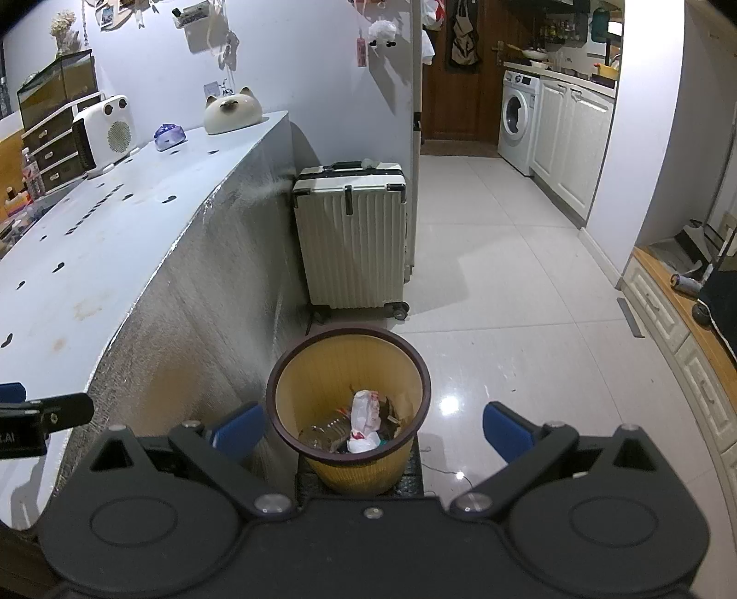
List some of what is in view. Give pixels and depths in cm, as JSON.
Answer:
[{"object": "cream suitcase", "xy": [352, 239], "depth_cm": 105.6}, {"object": "washing machine", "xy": [518, 120], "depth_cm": 215.0}, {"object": "bin", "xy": [341, 466], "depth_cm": 44.8}, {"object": "crumpled white-and-red wrapper", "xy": [364, 414], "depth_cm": 58.5}]

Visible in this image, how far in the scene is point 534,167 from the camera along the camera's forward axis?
2.175 meters

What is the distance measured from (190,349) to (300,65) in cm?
94.5

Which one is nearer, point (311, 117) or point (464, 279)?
point (311, 117)

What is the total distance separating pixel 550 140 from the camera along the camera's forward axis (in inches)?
73.26

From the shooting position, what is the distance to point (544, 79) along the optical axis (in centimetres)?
167.5

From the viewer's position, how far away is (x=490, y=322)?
127.3cm

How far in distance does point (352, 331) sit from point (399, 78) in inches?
33.09

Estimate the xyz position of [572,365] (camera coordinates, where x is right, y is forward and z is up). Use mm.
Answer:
(724, 1113, -169)

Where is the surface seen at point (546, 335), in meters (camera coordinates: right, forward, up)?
(0.660, 1.220, -0.060)

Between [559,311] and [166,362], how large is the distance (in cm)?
140.5

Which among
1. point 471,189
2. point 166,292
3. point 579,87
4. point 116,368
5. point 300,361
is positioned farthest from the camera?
point 471,189

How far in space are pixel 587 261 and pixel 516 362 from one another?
0.875m

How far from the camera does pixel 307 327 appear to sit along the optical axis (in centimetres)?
121.3

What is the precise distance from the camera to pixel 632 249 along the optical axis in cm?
125.3

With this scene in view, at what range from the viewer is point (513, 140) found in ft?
7.575

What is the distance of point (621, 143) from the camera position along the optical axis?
116.4cm

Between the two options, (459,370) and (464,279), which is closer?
(459,370)
